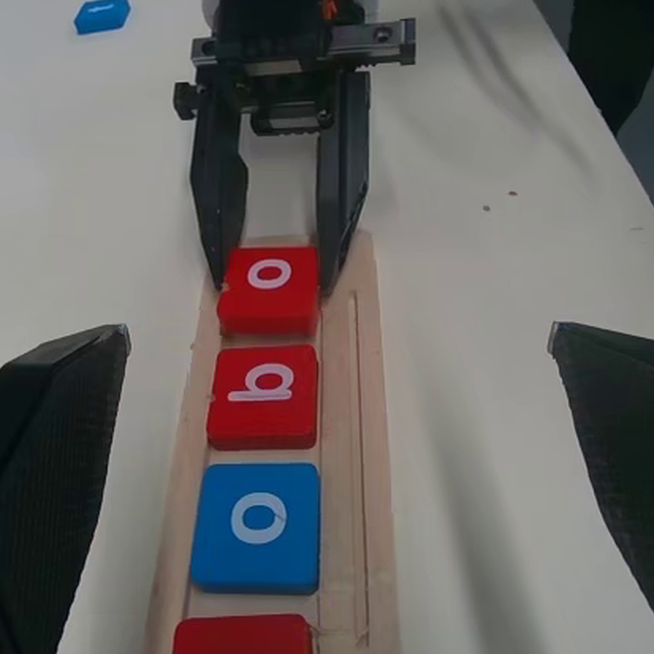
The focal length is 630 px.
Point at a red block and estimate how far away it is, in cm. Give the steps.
Location: (263, 407)
Edges: (212, 397), (315, 397)
Span in the image = 315 - 212 = 103 px
True span ~ 3.2 cm
Distance = focal length * true span / span in the image = 630 * 3.2 / 103 = 19.6 cm
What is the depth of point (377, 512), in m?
0.169
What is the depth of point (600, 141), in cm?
26.5
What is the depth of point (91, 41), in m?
0.398
